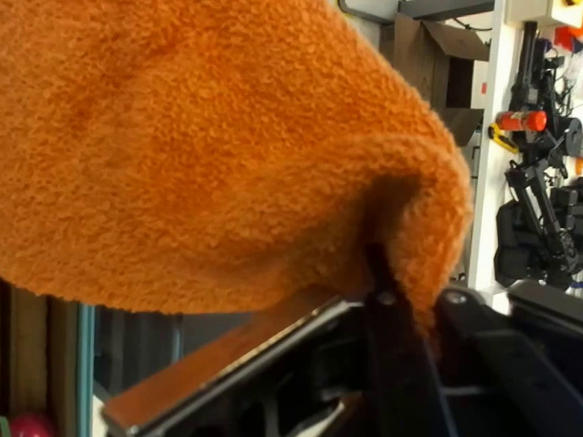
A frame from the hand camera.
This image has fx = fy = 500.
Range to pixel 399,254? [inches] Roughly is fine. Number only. 5
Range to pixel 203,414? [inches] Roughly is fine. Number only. 4
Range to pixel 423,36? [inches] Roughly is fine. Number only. 61
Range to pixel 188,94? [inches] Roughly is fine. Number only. 6
